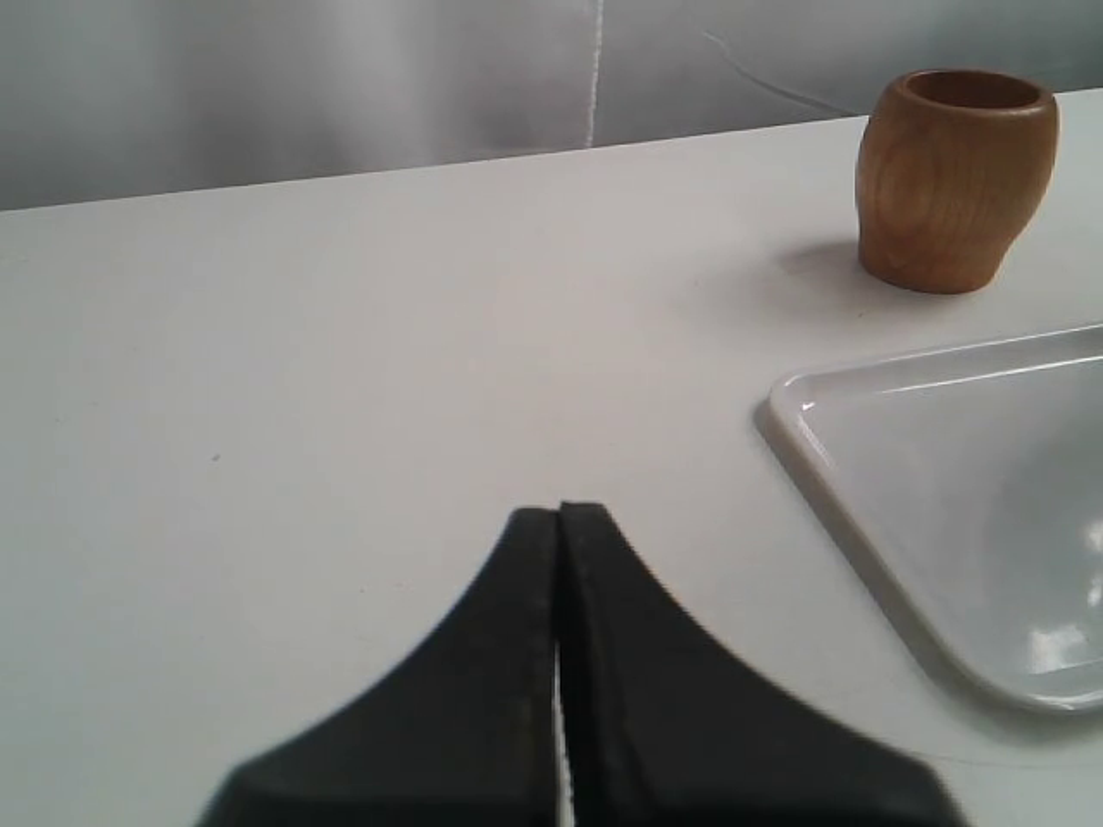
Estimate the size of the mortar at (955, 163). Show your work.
Real span ≈ 11.5 cm
Edges: (934, 294), (971, 71)
Span in the image = √((971 − 934)² + (294 − 71)²) = 226 px
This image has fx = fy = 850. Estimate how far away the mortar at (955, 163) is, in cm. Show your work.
Distance from the camera = focal length × real span ÷ span in the image = 850 × 11.5 ÷ 226 = 43.3 cm
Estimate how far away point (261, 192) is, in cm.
63.7
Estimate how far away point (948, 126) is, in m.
0.400
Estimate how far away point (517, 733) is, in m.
0.062
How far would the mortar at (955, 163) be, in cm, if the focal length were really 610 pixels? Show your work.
Distance from the camera = focal length × real span ÷ span in the image = 610 × 11.5 ÷ 226 = 31.0 cm
